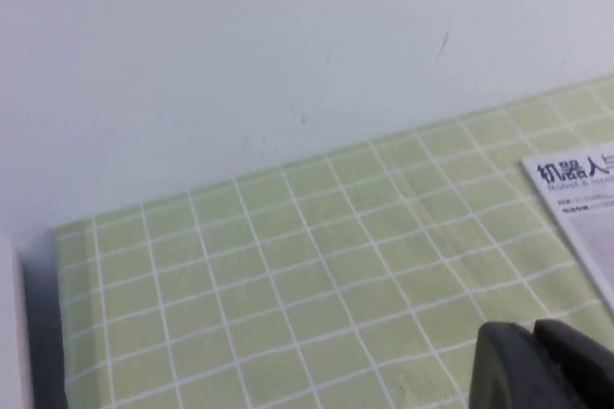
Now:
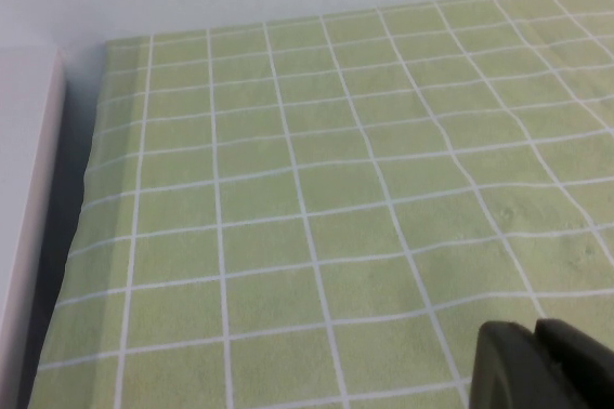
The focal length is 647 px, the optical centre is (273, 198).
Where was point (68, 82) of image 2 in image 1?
[25, 267]
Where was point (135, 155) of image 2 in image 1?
[104, 363]
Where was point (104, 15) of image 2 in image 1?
[48, 210]
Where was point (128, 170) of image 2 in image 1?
[101, 381]
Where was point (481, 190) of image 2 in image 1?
[380, 369]
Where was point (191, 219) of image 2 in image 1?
out of view
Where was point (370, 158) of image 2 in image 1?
[294, 343]
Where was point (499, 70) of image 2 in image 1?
[383, 231]
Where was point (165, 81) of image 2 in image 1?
[114, 272]
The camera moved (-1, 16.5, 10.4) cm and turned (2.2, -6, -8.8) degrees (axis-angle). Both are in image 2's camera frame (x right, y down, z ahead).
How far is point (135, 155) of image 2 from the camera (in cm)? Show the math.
Match in image 1: (104, 363)
Lens distortion: small
Without the rotation = (104, 363) rotated by (-2.2, 6, 8.8) degrees = (149, 363)
Parallax in y = 363 - 155 = 208 px
Pixels from centre = 363 - 198 = 165 px
Depth = (focal length * move down - pixels from centre * move ahead) / parallax = (647 * 16.5 - 165 * 10.4) / 208 = (10675.5 - 1716) / 208 = 8959.5 / 208 = 43.1 cm
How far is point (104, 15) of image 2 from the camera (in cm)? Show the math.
Match in image 1: (48, 210)
Lens distortion: small
Without the rotation = (48, 210) rotated by (-2.2, 6, 8.8) degrees = (120, 206)
Parallax in y = 206 - 15 = 191 px
Pixels from centre = 206 - 198 = 8 px
Depth = (focal length * move down - pixels from centre * move ahead) / parallax = (647 * 16.5 - 8 * 10.4) / 191 = (10675.5 - 83.2) / 191 = 10592.3 / 191 = 55.5 cm
